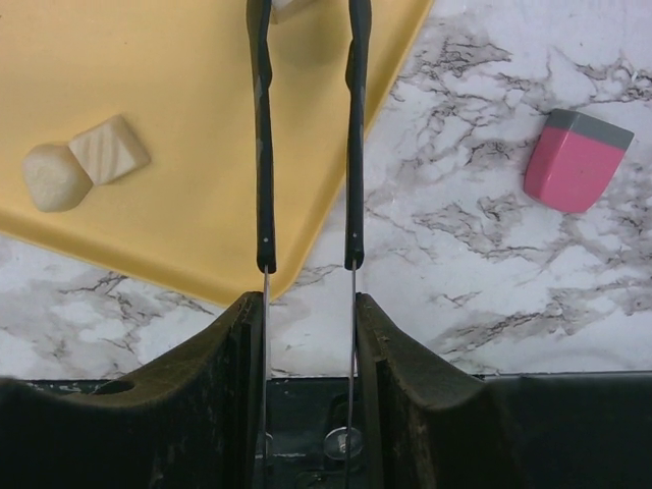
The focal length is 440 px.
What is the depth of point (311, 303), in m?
0.273
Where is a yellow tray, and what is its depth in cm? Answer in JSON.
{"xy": [15, 71], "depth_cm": 20.1}
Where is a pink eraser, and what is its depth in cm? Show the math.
Position in the image: (582, 145)
Endpoints: (555, 208), (594, 118)
Apparent size = √((594 - 555)² + (208 - 118)²) = 98 px
Real size ≈ 5.1 cm
Depth = focal length × real size / apparent size = 440 × 5.1 / 98 = 22.9 cm
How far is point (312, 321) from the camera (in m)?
0.279
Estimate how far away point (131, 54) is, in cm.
20.5
